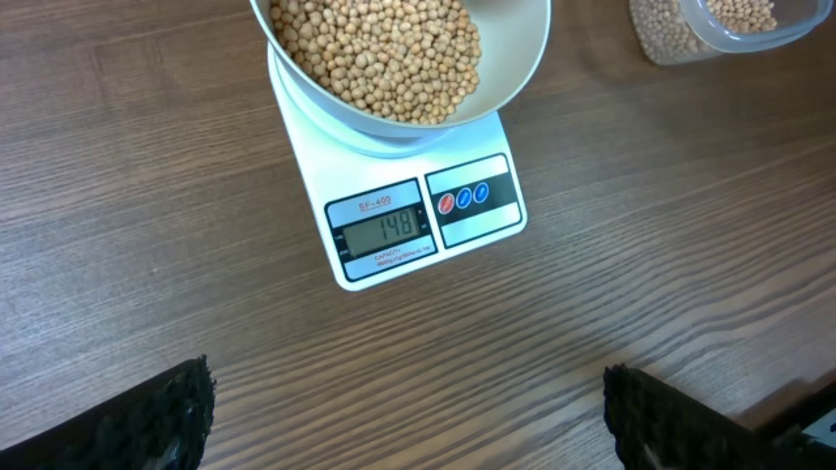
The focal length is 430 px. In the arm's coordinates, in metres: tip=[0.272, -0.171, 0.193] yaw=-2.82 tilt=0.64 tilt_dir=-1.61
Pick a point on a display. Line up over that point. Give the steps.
Display: at (389, 229)
Going straight down, the gripper lands at: (341, 323)
Offset right in the picture ≈ 0.030 m
Offset up in the picture ≈ 0.064 m
Picture right, in the arm's axes = (cos(yaw), sin(yaw)) = (cos(-2.82), sin(-2.82)) = (-0.949, -0.316)
Picture up, in the arm's axes = (-sin(yaw), cos(yaw)) = (0.316, -0.949)
Move = offset right * picture right + offset up * picture up = 0.030 * (-0.949, -0.316) + 0.064 * (0.316, -0.949) = (-0.008, -0.070) m
New position = tip + move = (0.272, -0.171) + (-0.008, -0.070) = (0.264, -0.241) m
Distance to move = sqrt((-0.008)^2 + (-0.070)^2) = 0.070 m
Lined up to begin with (within 0.02 m)? 0.070 >= 0.02, so no
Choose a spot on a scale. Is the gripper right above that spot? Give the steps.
Scale: at (416, 197)
Going straight down, the gripper lands at: (341, 323)
Offset right in the picture ≈ 0.047 m
Offset up in the picture ≈ 0.088 m
Picture right, in the arm's axes = (cos(yaw), sin(yaw)) = (cos(-2.82), sin(-2.82)) = (-0.949, -0.316)
Picture up, in the arm's axes = (-sin(yaw), cos(yaw)) = (0.316, -0.949)
Move = offset right * picture right + offset up * picture up = 0.047 * (-0.949, -0.316) + 0.088 * (0.316, -0.949) = (-0.017, -0.098) m
New position = tip + move = (0.272, -0.171) + (-0.017, -0.098) = (0.255, -0.269) m
Distance to move = sqrt((-0.017)^2 + (-0.098)^2) = 0.099 m
Lined up (within 0.02 m)? 0.099 >= 0.02, so no
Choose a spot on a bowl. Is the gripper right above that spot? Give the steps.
Bowl: at (512, 21)
Going straight down, the gripper lands at: (341, 323)
Offset right in the picture ≈ 0.095 m
Offset up in the picture ≈ 0.193 m
Picture right, in the arm's axes = (cos(yaw), sin(yaw)) = (cos(-2.82), sin(-2.82)) = (-0.949, -0.316)
Picture up, in the arm's axes = (-sin(yaw), cos(yaw)) = (0.316, -0.949)
Move = offset right * picture right + offset up * picture up = 0.095 * (-0.949, -0.316) + 0.193 * (0.316, -0.949) = (-0.029, -0.213) m
New position = tip + move = (0.272, -0.171) + (-0.029, -0.213) = (0.243, -0.384) m
Distance to move = sqrt((-0.029)^2 + (-0.213)^2) = 0.215 m
Lined up (within 0.02 m)? 0.215 >= 0.02, so no
